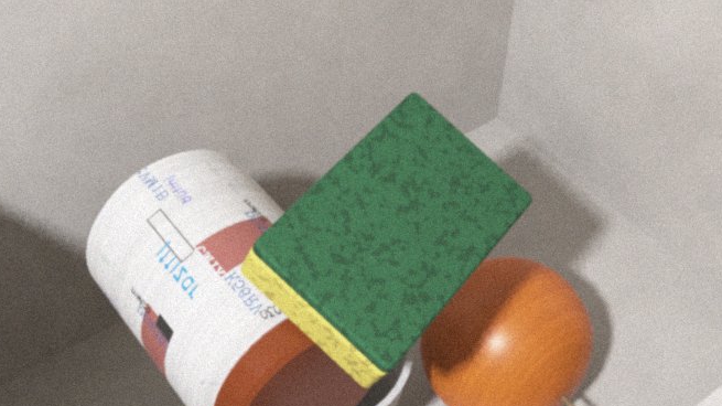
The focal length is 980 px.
Depth of the sponge seen at column 386, row 238 from the viewer (cm)? No need to be exact. -> 34 cm
how far away is the point at column 162, row 385 from the camera in this shot
In cm, please. No need to be exact. -> 50 cm
Tell me the distance between the camera and the jar seen at column 212, row 310. In cm, please. No need to be exact. -> 35 cm
Estimate the camera's range to the point at column 255, row 211. In cm, please. No need to be exact. -> 38 cm
What's the distance from my viewpoint to the point at column 687, row 54 (cm)? No need to be exact. -> 49 cm
How much distance separates the camera from the point at column 93, row 311 (cm)? No need to be exact. -> 51 cm
How far from the camera would you say the point at column 588, row 358 is (cm)? No need to be exact. -> 45 cm
